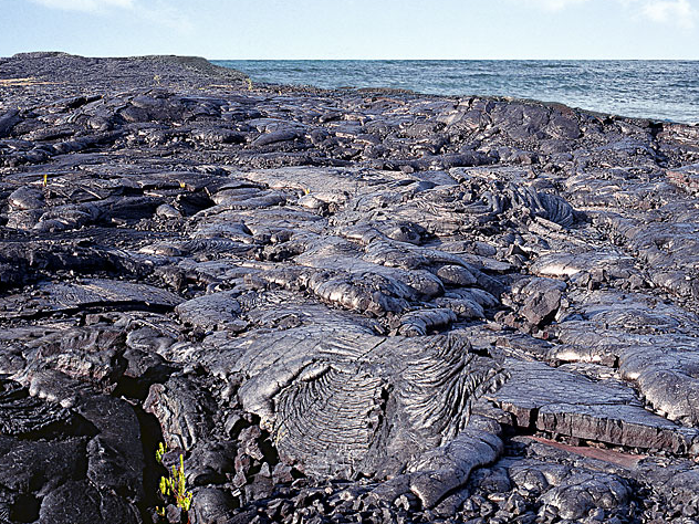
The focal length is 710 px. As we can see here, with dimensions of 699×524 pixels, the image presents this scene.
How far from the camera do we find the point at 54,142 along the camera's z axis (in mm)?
14476

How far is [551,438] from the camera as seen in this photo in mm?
4789

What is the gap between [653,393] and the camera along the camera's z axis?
5.12 metres

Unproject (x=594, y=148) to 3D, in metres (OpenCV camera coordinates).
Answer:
(4.79, -2.22, 13.74)

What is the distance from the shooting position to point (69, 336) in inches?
243

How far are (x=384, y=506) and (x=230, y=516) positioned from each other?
0.94m

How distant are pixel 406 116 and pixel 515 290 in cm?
1042

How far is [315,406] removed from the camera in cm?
522

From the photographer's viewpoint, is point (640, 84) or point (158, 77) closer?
point (158, 77)

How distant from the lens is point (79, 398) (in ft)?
18.4

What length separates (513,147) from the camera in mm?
14338

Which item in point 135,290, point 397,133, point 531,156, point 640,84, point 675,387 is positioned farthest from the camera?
point 640,84

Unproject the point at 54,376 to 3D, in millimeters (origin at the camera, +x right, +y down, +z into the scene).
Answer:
(-2350, 918, 5810)

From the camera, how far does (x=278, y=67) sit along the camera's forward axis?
2757 inches

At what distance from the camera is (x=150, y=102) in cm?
1632

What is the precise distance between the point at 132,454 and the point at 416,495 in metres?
2.19

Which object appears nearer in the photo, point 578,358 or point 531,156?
point 578,358

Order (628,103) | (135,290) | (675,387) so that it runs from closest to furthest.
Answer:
(675,387) → (135,290) → (628,103)

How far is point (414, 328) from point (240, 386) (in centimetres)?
153

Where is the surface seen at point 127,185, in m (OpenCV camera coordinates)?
(-3.42, -1.18, 11.27)

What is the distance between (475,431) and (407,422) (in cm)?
49

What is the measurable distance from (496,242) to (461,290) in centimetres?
179

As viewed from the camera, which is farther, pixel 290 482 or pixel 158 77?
pixel 158 77
